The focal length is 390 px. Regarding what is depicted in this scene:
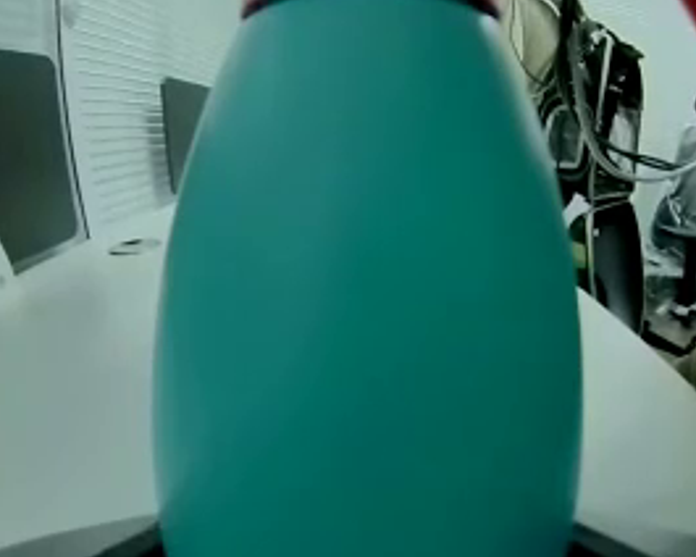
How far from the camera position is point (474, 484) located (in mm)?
53

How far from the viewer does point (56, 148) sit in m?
0.448

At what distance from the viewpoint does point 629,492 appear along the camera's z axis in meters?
0.116

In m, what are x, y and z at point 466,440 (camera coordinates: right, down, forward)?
(0.017, 0.023, 0.053)

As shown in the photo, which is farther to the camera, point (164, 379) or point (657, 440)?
point (657, 440)

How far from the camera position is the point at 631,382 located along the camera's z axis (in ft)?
0.599

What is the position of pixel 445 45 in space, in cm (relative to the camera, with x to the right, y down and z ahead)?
(1.5, -3.6, 5.6)

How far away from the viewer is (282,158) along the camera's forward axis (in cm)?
5.7

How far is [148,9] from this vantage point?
647mm

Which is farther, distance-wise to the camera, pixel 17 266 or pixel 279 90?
pixel 17 266

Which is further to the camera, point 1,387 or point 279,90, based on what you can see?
point 1,387

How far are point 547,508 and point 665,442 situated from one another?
0.136 meters

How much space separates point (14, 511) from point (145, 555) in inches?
4.25

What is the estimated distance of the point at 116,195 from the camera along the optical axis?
627 millimetres

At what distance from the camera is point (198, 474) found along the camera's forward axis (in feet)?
0.194

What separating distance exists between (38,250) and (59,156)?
13.2 cm

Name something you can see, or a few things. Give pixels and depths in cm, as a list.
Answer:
- spray bottle (371,384): 5.3 cm

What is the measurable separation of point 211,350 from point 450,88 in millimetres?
54
